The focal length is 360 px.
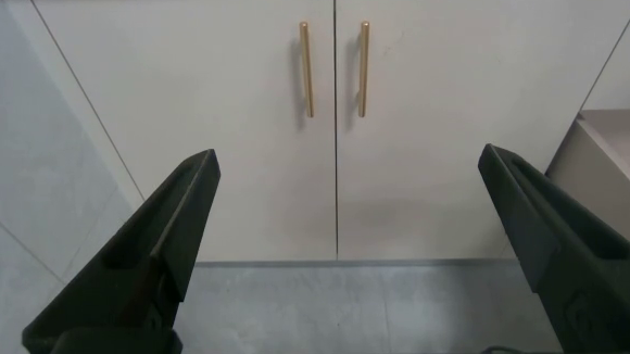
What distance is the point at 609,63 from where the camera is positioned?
1.633 feet

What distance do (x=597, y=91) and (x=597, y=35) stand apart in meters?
0.106

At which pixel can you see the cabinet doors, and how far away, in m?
(435, 138), 0.597 m

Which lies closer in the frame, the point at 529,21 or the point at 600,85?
the point at 529,21

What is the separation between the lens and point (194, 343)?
835 millimetres

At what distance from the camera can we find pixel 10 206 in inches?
17.84

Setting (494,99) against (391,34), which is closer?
(391,34)

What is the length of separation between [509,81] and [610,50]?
5.56 inches

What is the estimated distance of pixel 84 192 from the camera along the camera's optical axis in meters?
0.580

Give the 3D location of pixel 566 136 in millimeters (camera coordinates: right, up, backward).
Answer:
(463, 75, -623)

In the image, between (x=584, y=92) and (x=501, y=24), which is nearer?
(x=501, y=24)

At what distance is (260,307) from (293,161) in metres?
0.448

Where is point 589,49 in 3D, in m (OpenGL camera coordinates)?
(0.395, 0.184, -0.482)

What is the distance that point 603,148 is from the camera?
0.547 m

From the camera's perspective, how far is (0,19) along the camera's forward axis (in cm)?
44.0

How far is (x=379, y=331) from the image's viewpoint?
2.742 feet

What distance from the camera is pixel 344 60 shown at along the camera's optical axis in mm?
494

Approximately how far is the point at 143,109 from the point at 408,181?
0.481m
